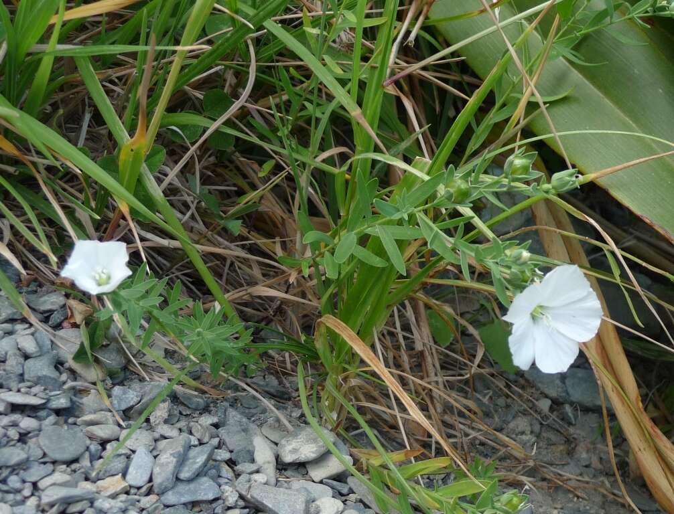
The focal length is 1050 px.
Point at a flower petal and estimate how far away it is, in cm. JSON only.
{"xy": [577, 318], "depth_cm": 24.4}
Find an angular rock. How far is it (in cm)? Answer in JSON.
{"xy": [169, 464], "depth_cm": 25.7}
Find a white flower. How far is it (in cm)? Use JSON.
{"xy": [553, 320], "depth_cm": 24.4}
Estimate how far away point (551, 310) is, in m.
0.244
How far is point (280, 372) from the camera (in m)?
0.324
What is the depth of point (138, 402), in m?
0.276
